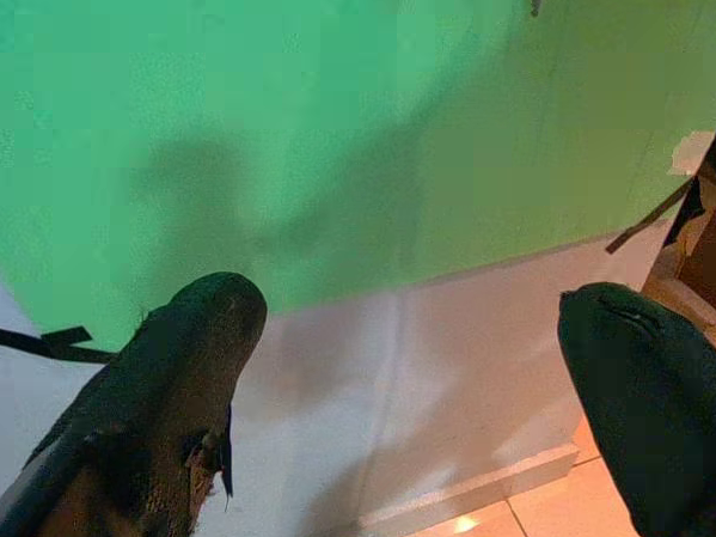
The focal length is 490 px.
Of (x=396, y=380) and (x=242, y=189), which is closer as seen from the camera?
(x=242, y=189)

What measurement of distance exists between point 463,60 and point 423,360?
0.333 metres

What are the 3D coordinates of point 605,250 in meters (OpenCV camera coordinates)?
(0.268, -0.019, 0.518)

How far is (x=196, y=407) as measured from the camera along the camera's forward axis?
7.2 cm

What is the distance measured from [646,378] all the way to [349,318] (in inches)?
15.12

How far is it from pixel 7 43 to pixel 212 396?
25.6cm

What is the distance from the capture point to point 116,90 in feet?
0.872

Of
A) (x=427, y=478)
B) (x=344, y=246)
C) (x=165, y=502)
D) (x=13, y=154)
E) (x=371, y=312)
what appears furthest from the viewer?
(x=427, y=478)

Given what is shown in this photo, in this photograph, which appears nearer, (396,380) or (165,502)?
(165,502)

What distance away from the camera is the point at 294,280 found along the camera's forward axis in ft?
1.297

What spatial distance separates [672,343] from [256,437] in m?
0.517

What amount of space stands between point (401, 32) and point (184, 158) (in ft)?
0.510

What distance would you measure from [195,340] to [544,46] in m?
0.343

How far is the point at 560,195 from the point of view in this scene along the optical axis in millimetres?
432

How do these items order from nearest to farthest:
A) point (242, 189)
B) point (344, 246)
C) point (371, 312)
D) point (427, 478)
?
1. point (242, 189)
2. point (344, 246)
3. point (371, 312)
4. point (427, 478)

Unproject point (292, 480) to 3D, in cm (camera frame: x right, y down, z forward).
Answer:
(-8.6, 27.6, 63.0)

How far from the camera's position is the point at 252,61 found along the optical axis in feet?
0.917

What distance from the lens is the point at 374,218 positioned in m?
0.381

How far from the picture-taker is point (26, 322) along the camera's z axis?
1.117 ft

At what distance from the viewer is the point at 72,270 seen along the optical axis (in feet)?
1.071

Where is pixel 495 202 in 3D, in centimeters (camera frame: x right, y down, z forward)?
(11.7, -5.6, 41.2)

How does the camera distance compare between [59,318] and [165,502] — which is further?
[59,318]

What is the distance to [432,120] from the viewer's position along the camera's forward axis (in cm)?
34.1
